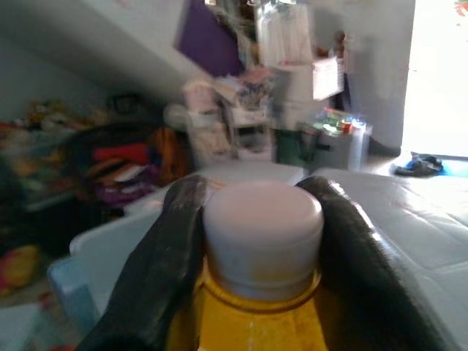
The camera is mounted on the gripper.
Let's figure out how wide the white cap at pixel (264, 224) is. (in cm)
Approx. 2.5 cm.

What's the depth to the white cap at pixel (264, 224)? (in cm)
Approx. 6.4 cm.

